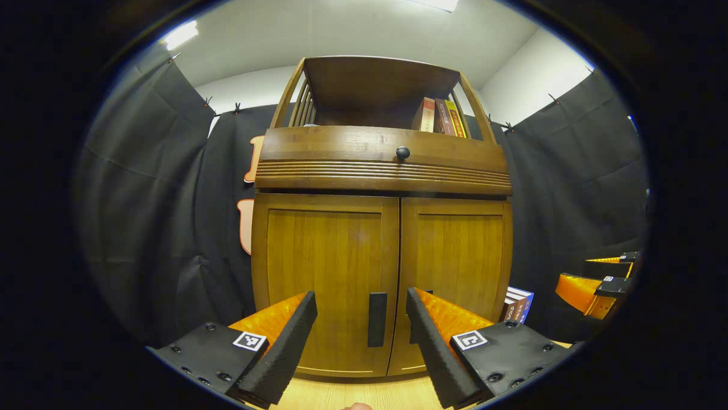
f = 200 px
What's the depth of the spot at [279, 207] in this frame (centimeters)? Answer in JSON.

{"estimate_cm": 33.0}

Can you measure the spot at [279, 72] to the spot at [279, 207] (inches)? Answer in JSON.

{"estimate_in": 88.6}

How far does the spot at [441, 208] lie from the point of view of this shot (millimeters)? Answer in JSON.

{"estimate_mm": 354}

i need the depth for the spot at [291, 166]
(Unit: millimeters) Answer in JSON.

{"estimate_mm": 342}

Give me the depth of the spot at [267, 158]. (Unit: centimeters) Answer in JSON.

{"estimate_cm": 34.4}

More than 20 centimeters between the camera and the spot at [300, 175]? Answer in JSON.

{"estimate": true}

